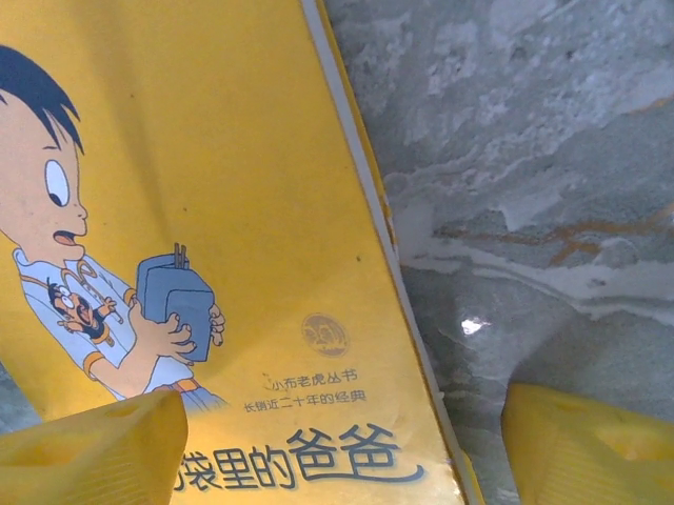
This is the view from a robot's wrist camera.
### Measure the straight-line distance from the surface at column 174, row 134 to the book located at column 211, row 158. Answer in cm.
0.8 centimetres

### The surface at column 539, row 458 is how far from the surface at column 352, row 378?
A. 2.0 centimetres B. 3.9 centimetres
B.

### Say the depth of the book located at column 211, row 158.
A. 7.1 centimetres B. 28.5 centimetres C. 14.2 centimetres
A.

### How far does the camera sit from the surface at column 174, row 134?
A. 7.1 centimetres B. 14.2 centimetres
A.

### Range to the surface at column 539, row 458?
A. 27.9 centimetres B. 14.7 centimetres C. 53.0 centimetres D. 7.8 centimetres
D.

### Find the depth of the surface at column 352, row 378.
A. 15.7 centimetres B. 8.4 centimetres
B.

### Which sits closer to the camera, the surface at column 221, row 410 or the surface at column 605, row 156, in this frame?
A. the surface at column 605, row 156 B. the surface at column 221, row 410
A.

